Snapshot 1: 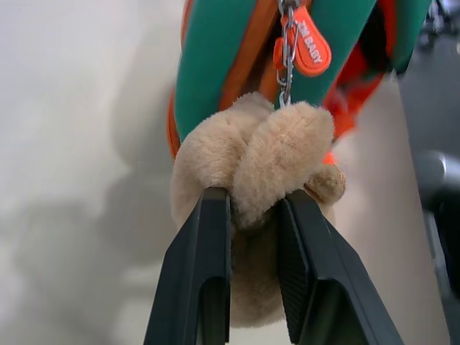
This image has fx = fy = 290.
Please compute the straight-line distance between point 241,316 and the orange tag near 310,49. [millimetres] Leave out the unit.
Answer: 97
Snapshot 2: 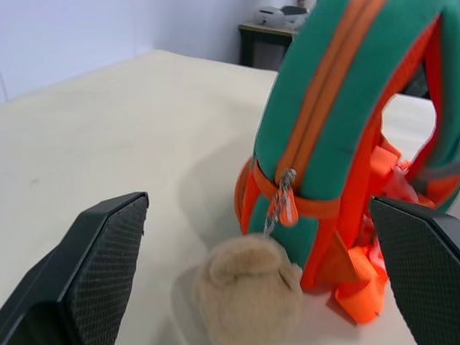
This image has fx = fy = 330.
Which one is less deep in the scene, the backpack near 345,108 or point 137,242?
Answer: point 137,242
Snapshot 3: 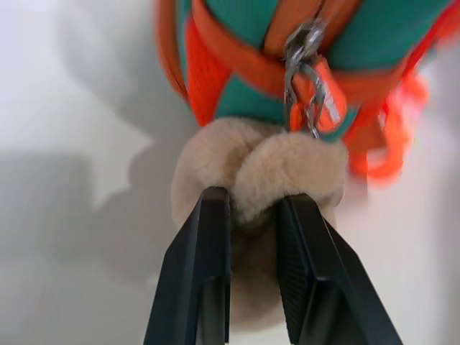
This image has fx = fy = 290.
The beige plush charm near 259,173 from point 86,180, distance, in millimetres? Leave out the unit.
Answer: 99
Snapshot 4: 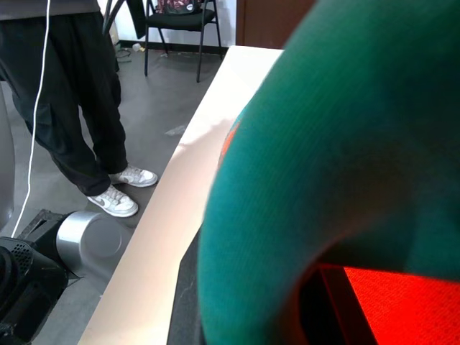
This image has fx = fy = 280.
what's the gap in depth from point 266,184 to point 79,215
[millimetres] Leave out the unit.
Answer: 313
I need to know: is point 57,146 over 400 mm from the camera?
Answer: yes
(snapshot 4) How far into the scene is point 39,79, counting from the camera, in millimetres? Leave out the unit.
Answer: 754
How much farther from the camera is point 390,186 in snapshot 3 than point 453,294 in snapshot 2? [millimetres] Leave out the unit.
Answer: 102
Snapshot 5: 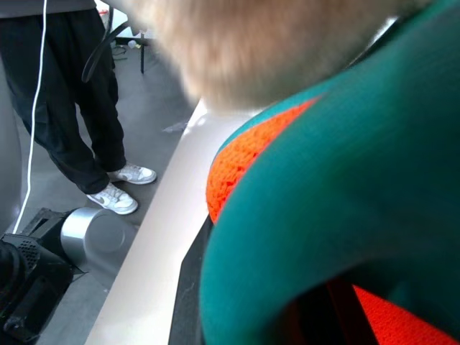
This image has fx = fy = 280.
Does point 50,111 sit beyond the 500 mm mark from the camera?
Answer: yes
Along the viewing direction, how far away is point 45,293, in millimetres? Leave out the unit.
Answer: 274
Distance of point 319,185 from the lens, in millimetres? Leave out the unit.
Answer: 51
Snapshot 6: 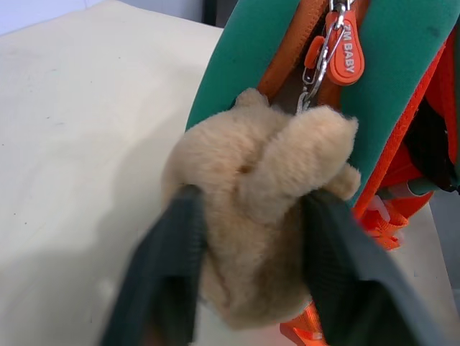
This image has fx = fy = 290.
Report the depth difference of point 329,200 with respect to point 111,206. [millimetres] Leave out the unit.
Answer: -175
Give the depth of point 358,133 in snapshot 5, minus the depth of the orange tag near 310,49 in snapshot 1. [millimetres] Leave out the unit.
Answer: -56
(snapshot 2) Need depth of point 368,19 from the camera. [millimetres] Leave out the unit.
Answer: 144
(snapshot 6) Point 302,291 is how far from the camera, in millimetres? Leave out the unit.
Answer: 89
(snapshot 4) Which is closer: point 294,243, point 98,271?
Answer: point 294,243
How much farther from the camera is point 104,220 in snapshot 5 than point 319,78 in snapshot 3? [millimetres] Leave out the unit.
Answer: 309
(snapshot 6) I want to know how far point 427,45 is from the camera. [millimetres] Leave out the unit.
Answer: 87
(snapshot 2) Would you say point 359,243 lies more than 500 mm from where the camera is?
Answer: no
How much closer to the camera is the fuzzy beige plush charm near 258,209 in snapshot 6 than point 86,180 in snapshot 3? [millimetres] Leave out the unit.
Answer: 56
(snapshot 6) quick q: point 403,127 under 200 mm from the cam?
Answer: yes
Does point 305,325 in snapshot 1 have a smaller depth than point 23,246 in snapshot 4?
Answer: yes
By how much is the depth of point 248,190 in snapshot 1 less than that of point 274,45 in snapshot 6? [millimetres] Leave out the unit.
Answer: 30
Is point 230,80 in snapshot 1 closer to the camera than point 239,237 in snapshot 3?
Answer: no
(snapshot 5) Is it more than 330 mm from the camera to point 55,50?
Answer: yes
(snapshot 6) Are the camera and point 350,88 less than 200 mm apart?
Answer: yes
